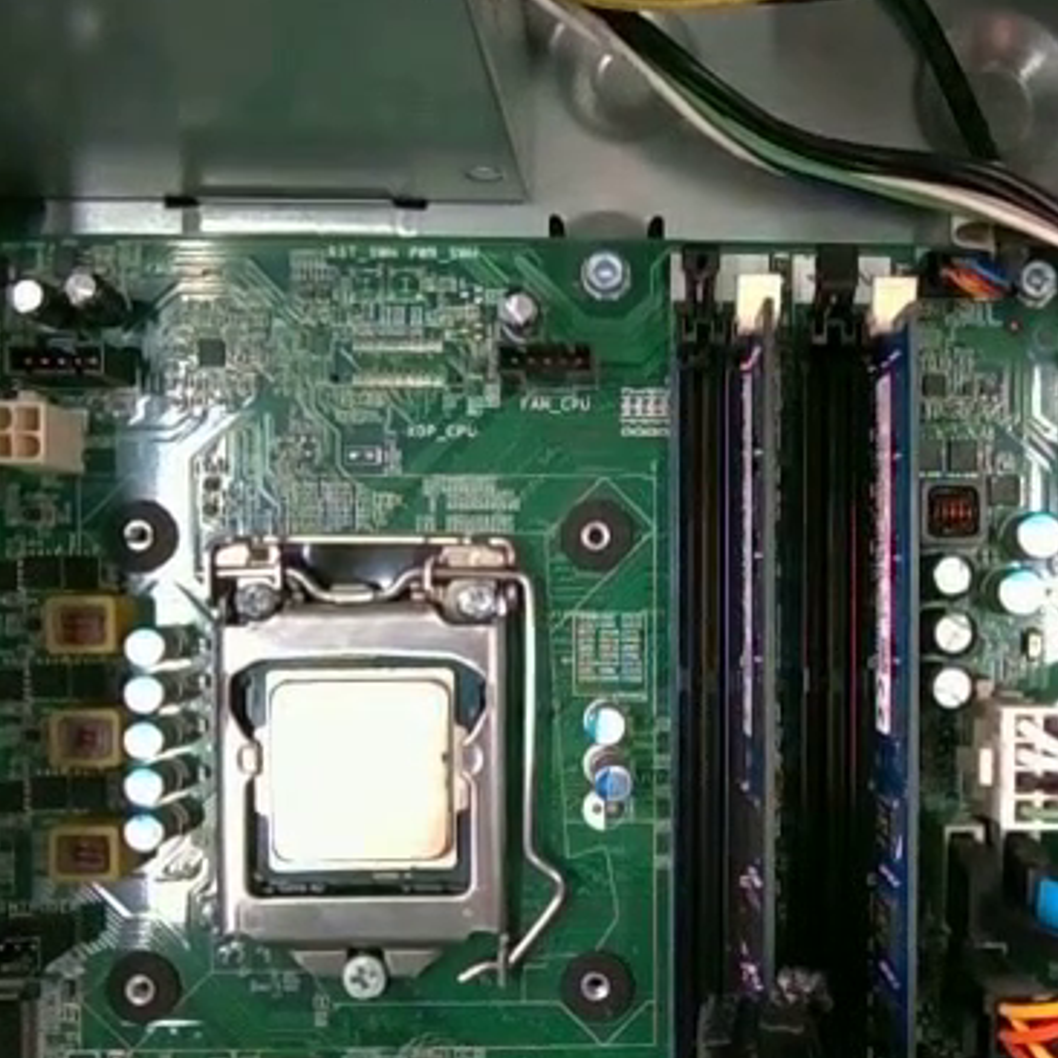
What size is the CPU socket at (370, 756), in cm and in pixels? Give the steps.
True span ≈ 6.7 cm
Edge pixels: (370, 539), (370, 949)
Span in pixels = 949 − 539 = 410 px
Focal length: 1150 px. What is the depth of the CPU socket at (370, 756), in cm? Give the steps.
Depth = focal length × true span ÷ span in pixels = 1150 × 6.7 ÷ 410 = 18.8 cm
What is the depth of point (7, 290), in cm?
17.6
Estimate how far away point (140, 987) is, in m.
0.187
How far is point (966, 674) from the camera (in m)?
0.183
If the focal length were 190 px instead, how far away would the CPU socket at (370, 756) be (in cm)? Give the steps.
Depth = focal length × true span ÷ span in pixels = 190 × 6.7 ÷ 410 = 3.1 cm
